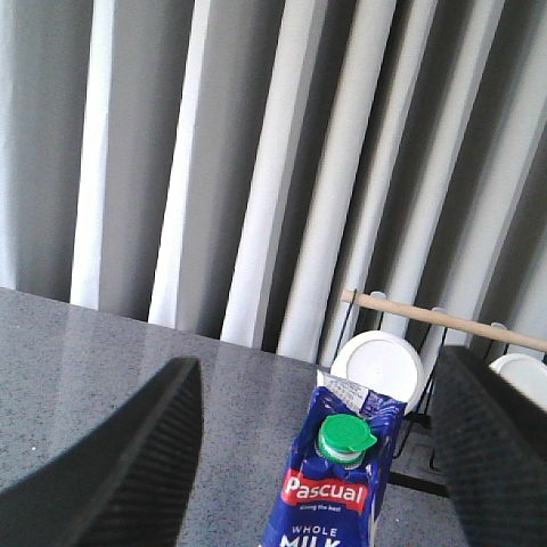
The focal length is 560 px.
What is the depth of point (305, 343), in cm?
81.1
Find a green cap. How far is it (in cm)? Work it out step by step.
Position in the image: (344, 435)
Opposite edges: (326, 458), (361, 419)
Apparent size = sqrt((361 - 326)^2 + (458 - 419)^2) = 52 px
Actual size ≈ 3.2 cm
Distance = focal length * actual size / apparent size = 560 * 3.2 / 52 = 34.5 cm
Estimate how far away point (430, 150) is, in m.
0.707
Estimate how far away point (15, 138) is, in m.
0.740
